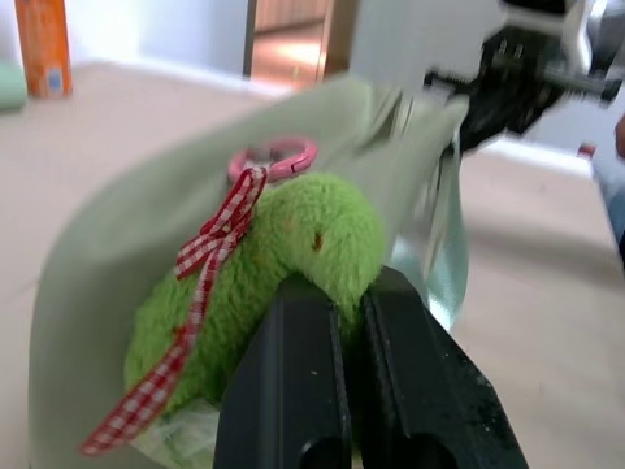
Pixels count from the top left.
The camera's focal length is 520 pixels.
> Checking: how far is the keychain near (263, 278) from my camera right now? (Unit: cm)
approx. 9.0 centimetres
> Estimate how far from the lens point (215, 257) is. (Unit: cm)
approx. 9.2 centimetres
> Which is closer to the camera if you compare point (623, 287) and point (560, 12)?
point (560, 12)
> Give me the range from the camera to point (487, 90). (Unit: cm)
approx. 31.5 centimetres
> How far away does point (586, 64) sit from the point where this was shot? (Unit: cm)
approx. 31.0 centimetres
